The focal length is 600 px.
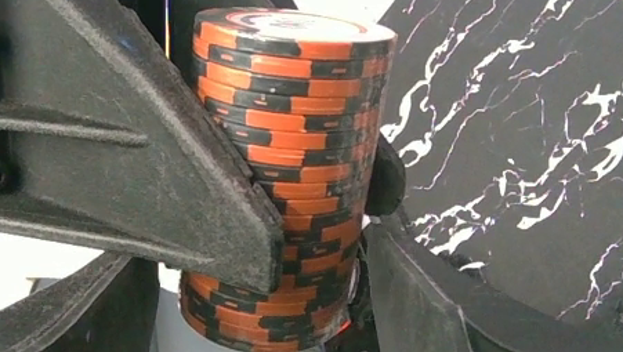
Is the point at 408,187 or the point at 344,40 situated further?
the point at 408,187

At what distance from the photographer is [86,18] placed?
0.104 m

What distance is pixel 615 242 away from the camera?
32.5cm

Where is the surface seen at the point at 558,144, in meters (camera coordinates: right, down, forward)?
(0.149, -0.019, 0.371)

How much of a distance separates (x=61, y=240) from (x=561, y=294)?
0.963ft

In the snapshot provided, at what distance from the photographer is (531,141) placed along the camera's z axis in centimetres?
38.8

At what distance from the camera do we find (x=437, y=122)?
461 millimetres

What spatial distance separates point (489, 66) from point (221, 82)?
0.365m

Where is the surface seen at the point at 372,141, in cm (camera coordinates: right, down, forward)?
(1.2, -0.7, 11.9)

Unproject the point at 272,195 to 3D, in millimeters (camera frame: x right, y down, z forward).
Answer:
(-7, 4, 110)

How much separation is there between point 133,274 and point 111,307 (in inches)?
0.68

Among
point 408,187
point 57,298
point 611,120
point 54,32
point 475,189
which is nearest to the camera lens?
point 57,298

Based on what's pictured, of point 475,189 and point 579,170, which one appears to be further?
point 475,189

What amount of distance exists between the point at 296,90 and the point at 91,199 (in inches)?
2.04

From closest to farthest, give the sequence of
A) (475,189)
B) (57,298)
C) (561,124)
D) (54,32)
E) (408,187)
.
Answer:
(57,298), (54,32), (561,124), (475,189), (408,187)

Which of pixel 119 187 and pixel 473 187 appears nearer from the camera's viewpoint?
pixel 119 187

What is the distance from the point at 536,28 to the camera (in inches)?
16.30

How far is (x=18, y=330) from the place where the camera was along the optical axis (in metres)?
0.080

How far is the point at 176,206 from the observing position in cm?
11.1

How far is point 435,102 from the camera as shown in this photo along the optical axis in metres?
0.470

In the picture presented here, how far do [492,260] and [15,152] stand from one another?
1.030 ft

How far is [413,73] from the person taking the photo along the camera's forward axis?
0.502 metres

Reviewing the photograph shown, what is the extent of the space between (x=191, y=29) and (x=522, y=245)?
273mm
